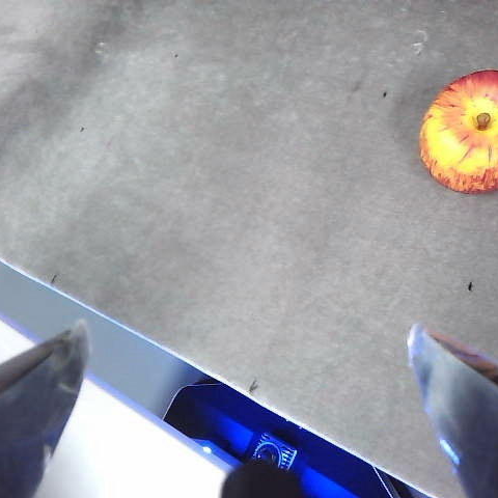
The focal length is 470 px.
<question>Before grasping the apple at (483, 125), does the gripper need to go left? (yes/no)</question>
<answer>no</answer>
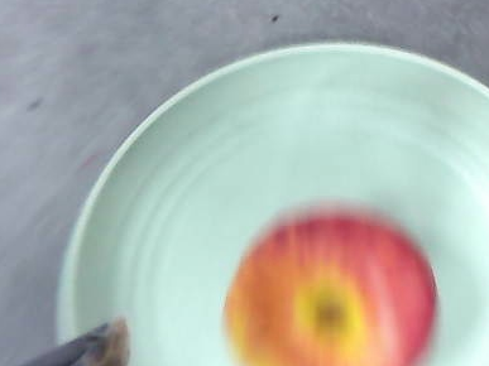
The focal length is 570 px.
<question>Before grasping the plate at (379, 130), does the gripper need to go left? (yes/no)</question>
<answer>no</answer>
